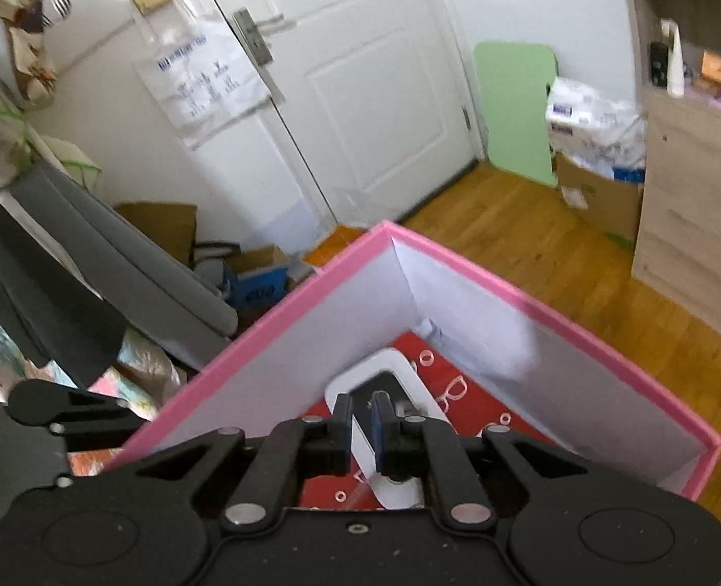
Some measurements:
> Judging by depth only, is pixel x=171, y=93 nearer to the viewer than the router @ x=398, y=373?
No.
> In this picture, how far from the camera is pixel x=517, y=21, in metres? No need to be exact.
1.01 m, roughly.
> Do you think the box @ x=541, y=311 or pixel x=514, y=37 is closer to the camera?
The box @ x=541, y=311 is nearer the lens.
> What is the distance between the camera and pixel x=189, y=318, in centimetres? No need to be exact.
About 83 cm.
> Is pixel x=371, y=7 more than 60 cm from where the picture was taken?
Yes.
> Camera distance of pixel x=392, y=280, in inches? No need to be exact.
About 10 in.
